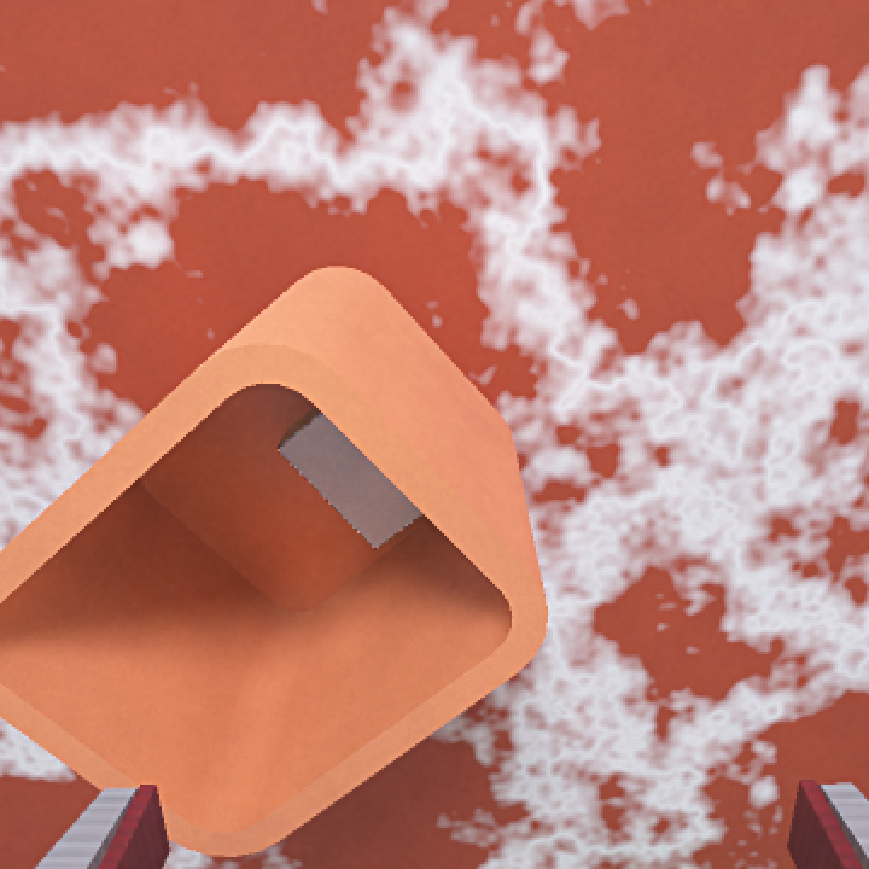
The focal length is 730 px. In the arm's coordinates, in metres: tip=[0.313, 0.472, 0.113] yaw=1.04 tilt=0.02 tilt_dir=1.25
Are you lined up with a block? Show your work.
Block: at (346, 479)
Going straight down, the gripper lands at: (464, 455)
Error right in the image ≈ -0.035 m
Error up in the image ≈ 0.000 m
Image right, in the arm's axes = (cos(yaw), sin(yaw)) = (cos(1.04), sin(1.04)) = (0.506, 0.862)
Image up, in the arm's axes = (-sin(yaw), cos(yaw)) = (-0.862, 0.506)
Move = error right · image right + error up · image up = -0.035 · (0.506, 0.862) + 0.000 · (-0.862, 0.506) = (-0.018, -0.030) m
New position = tip + move = (0.313, 0.472) + (-0.018, -0.030) = (0.295, 0.442) m
Distance to move = √((-0.018)² + (-0.030)²) = 0.035 m
Lined up (within 0.02 m)? 0.035 ≥ 0.02, so no
